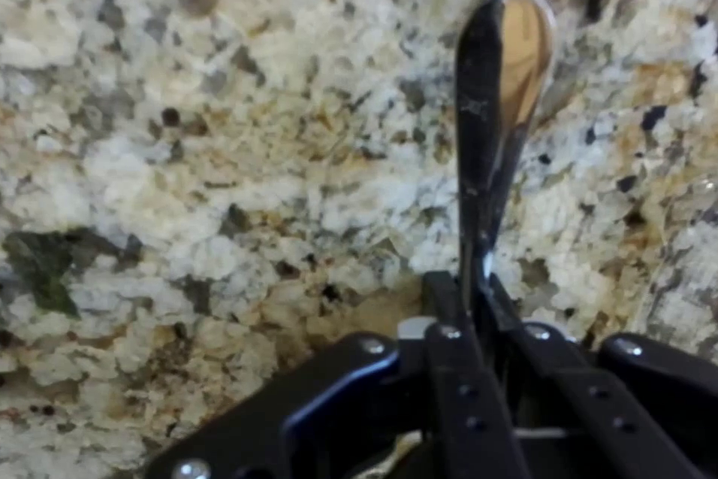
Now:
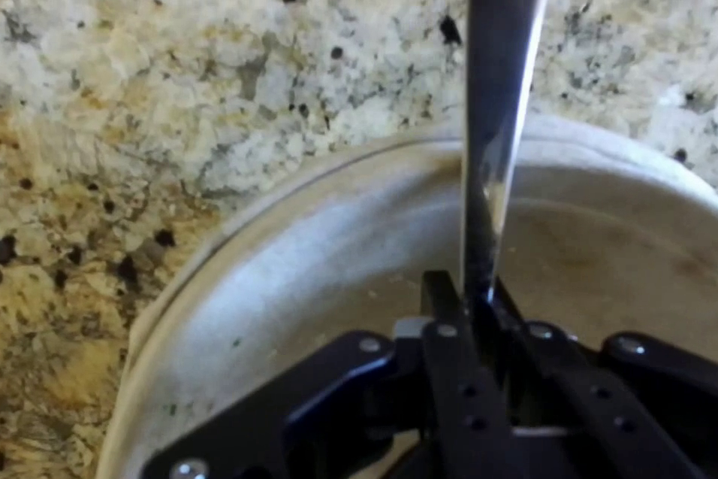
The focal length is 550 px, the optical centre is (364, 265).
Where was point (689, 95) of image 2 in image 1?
out of view
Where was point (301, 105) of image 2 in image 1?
out of view
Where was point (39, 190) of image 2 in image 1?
out of view
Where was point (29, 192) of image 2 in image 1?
out of view
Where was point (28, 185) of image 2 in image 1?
out of view
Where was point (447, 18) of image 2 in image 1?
out of view
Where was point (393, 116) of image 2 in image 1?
out of view
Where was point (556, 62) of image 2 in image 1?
out of view
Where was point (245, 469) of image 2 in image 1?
on the gripper
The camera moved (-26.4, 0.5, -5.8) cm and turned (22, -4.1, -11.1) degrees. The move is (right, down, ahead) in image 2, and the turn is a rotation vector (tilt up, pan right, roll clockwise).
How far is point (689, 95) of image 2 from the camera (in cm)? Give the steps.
In image 1: out of view, so can't triangulate
Depth by eye ≈ 20.3 cm
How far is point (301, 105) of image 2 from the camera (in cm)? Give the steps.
In image 1: out of view, so can't triangulate
Depth by eye ≈ 20.3 cm
